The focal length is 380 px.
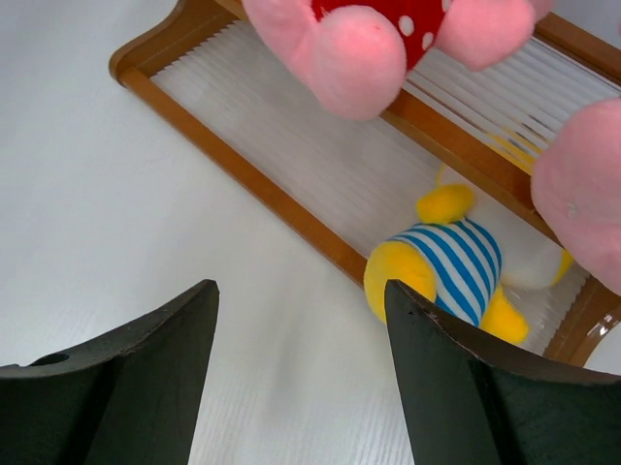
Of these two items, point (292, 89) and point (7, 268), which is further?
point (292, 89)

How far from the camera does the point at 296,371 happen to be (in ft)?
0.979

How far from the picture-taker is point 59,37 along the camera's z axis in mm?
427

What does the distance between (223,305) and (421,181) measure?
220 mm

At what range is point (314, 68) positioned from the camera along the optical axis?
166 mm

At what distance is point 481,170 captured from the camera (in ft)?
0.648

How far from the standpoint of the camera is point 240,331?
308mm

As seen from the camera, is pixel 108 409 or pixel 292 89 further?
pixel 292 89

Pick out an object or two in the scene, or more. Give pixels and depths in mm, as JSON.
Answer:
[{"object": "shelf", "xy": [292, 199], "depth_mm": 337}]

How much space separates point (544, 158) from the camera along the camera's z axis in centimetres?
15.3

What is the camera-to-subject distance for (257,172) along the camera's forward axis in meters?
0.347

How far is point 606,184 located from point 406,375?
0.307 ft

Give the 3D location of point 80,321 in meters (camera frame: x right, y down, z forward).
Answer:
(-0.187, 0.069, 0.305)

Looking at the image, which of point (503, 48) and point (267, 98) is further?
point (267, 98)

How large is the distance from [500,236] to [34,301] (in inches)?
14.44

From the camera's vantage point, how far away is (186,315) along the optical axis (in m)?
0.109

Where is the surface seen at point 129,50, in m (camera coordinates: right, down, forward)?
(-0.178, -0.182, 0.370)

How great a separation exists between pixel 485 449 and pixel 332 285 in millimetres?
260
